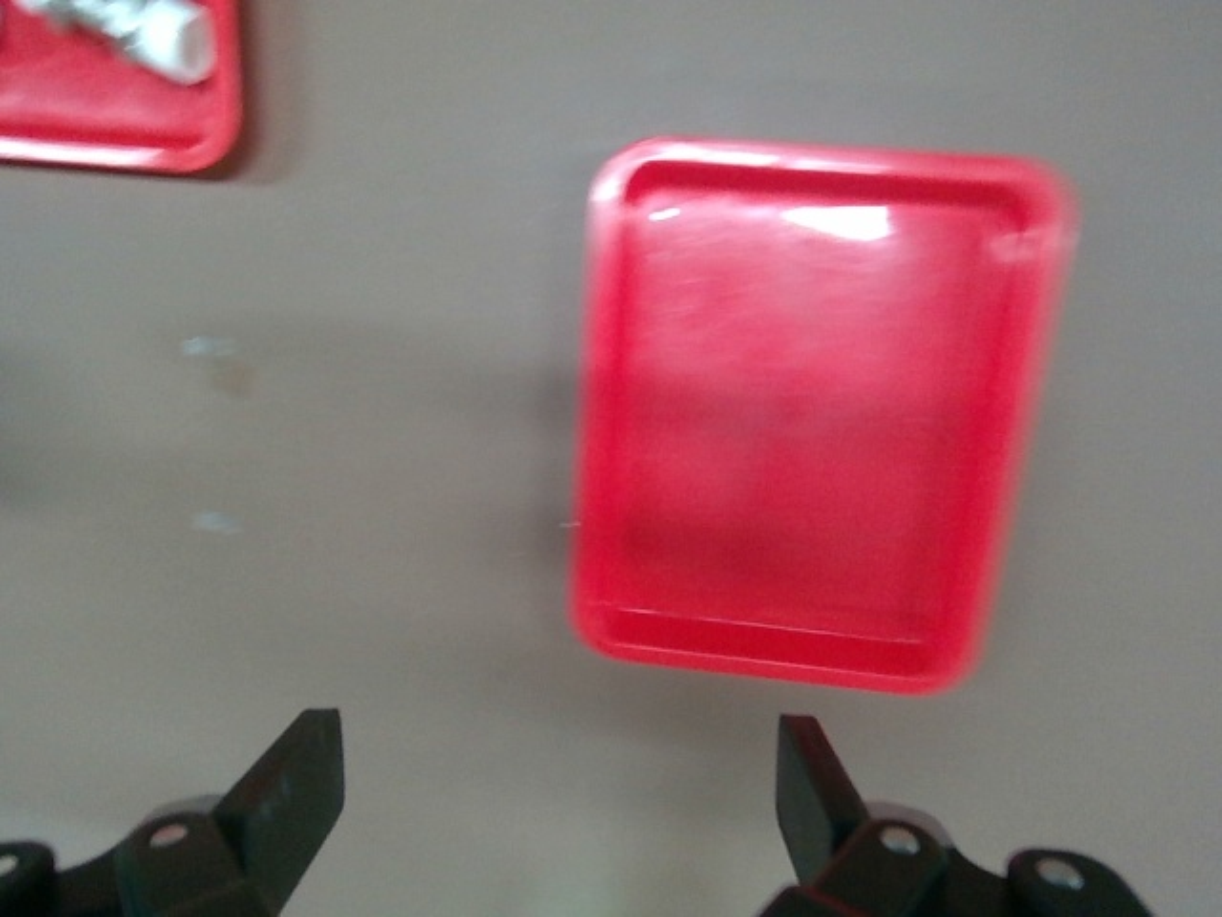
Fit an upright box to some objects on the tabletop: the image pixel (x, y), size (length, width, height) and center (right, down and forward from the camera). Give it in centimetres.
1. red plastic tray: [812, 373]; [32.5, 26.3, 3.2]; [11.6, -1.9, 46.5] cm

